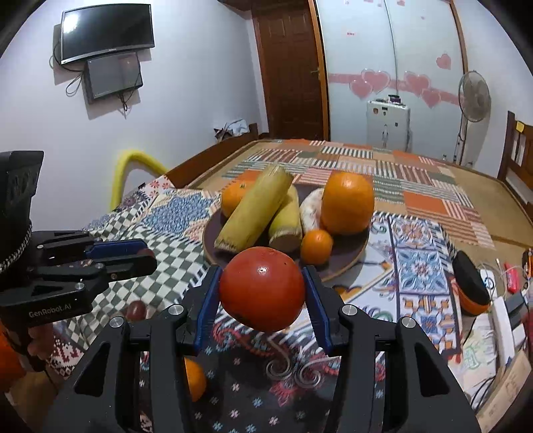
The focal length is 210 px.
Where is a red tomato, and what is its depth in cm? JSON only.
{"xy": [262, 288], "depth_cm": 9.1}
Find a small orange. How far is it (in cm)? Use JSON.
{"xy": [195, 380], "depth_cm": 10.2}
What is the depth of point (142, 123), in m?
1.153
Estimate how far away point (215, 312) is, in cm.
9.0
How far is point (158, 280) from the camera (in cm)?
21.4
